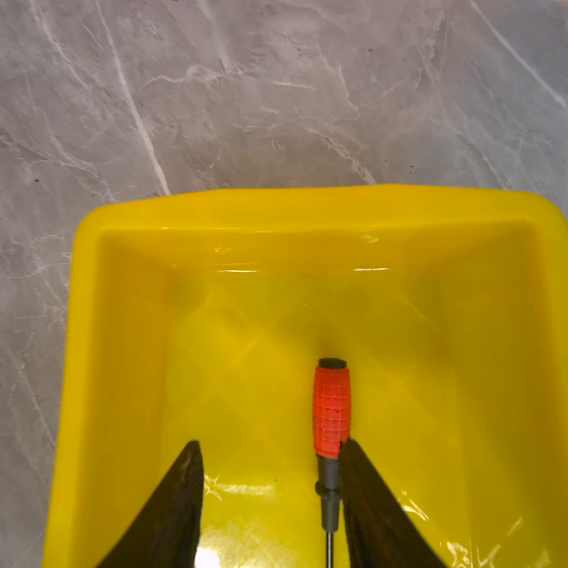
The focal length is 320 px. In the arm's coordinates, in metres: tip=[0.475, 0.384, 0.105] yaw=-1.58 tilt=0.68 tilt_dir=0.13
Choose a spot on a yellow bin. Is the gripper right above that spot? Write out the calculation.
Yellow bin: pixel (319, 208)
Going straight down, the gripper lands at: (287, 406)
Error right in the image ≈ 0.017 m
Error up in the image ≈ 0.077 m
Image right, in the arm's axes = (cos(yaw), sin(yaw)) = (cos(-1.58), sin(-1.58)) = (-0.009, -1.000)
Image up, in the arm's axes = (-sin(yaw), cos(yaw)) = (1.000, -0.009)
Move = error right × image right + error up × image up = 0.017 × (-0.009, -1.000) + 0.077 × (1.000, -0.009) = (0.077, -0.018) m
Goal = tip + move = (0.475, 0.384) + (0.077, -0.018) = (0.552, 0.366) m
Length of the move = √(0.077² + (-0.018)²) = 0.079 m
Lined up (within 0.02 m)? 0.079 ≥ 0.02, so no
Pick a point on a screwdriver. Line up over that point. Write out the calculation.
Screwdriver: pixel (331, 413)
Going straight down, the gripper lands at: (287, 406)
Error right in the image ≈ 0.022 m
Error up in the image ≈ 0.000 m
Image right, in the arm's axes = (cos(yaw), sin(yaw)) = (cos(-1.58), sin(-1.58)) = (-0.009, -1.000)
Image up, in the arm's axes = (-sin(yaw), cos(yaw)) = (1.000, -0.009)
Move = error right × image right + error up × image up = 0.022 × (-0.009, -1.000) + 0.000 × (1.000, -0.009) = (0.000, -0.022) m
Goal = tip + move = (0.475, 0.384) + (0.000, -0.022) = (0.475, 0.362) m
Length of the move = √(0.000² + (-0.022)²) = 0.022 m
Lined up before moving (within 0.02 m)? 0.022 ≥ 0.02, so no
